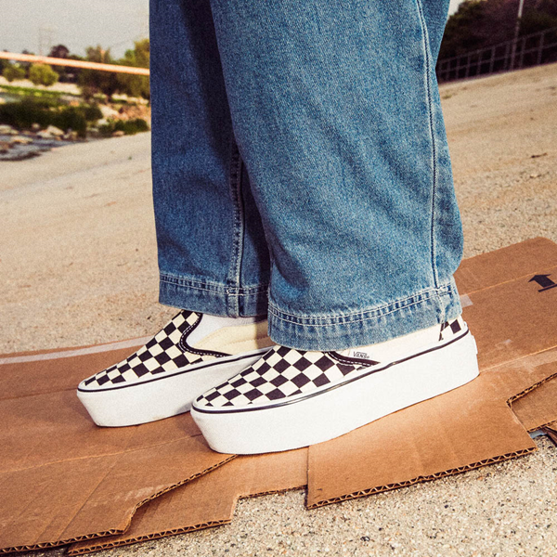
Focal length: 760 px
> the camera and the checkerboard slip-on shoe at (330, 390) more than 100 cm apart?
no
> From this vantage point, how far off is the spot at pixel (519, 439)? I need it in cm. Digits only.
62.6
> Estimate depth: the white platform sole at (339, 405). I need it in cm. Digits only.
68.0
